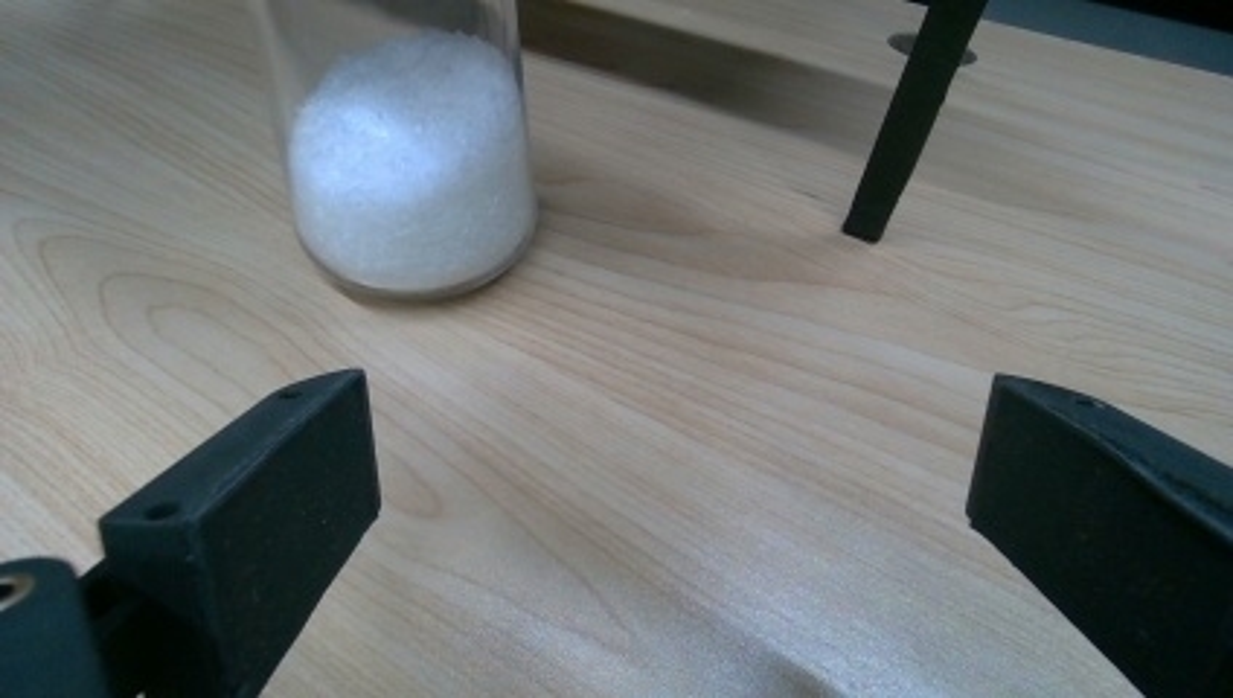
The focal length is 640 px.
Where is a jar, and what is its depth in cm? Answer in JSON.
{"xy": [396, 71], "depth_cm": 11.7}
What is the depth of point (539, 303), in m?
0.150
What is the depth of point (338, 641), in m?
0.093
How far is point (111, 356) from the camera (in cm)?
12.7
